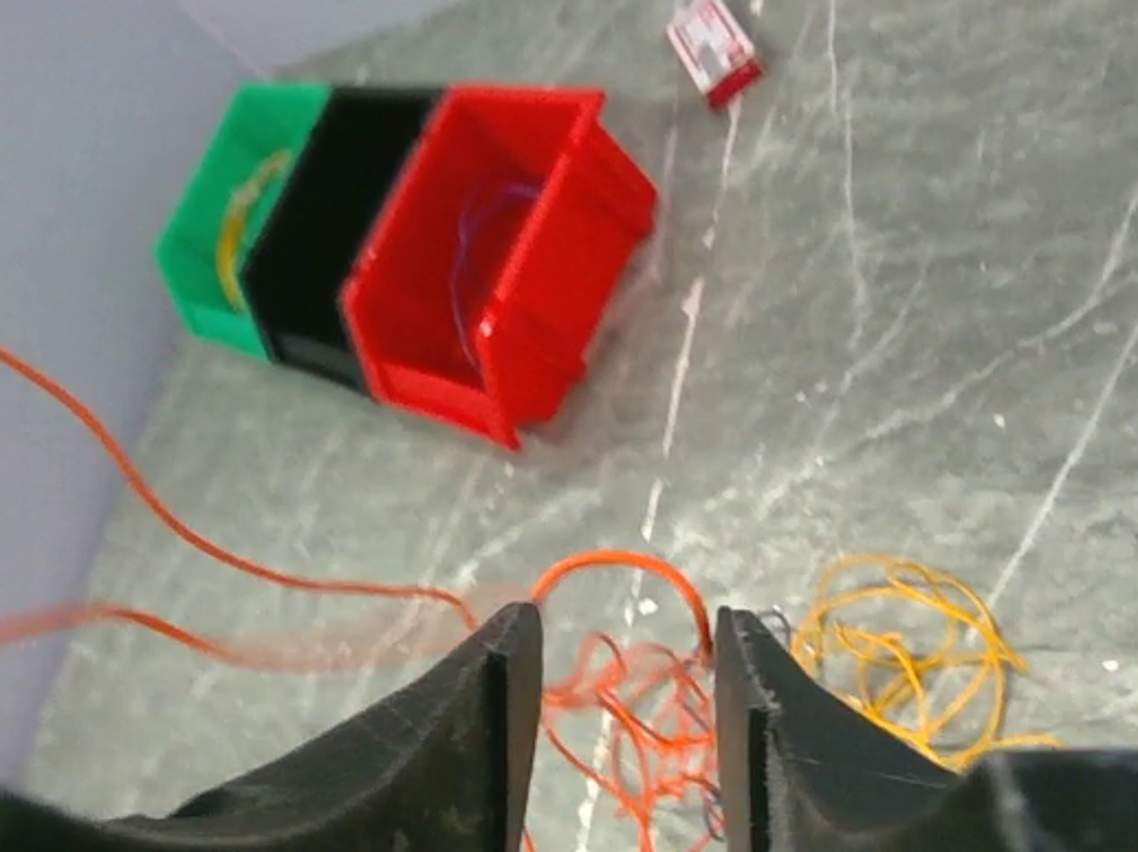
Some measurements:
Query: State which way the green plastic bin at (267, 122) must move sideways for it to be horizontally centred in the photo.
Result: right
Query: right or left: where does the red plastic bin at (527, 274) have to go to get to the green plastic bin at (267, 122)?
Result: left
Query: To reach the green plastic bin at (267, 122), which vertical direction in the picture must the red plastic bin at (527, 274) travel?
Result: up
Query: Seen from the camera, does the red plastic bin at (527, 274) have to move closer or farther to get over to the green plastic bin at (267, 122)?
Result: farther
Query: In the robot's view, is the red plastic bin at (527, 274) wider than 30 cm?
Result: nope
